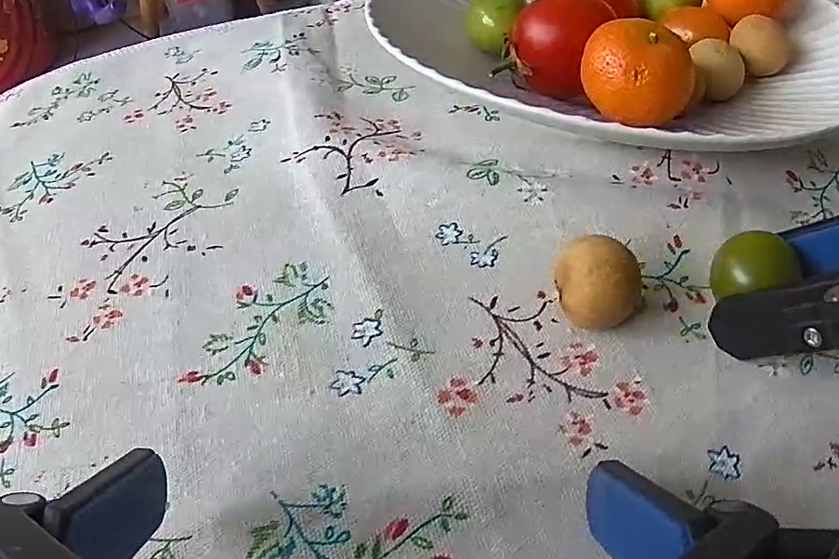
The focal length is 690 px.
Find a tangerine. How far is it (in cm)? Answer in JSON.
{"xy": [635, 62], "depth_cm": 18.6}
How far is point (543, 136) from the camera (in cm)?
24.8
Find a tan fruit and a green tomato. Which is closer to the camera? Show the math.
Tan fruit: at (599, 280), depth ≈ 17.2 cm
Green tomato: at (491, 7), depth ≈ 24.1 cm
Compare the depths: 17.2 < 24.1
Closer: tan fruit
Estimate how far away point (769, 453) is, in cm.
14.9
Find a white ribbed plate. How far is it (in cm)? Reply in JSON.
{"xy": [832, 84], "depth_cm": 20.7}
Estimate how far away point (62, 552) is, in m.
0.08
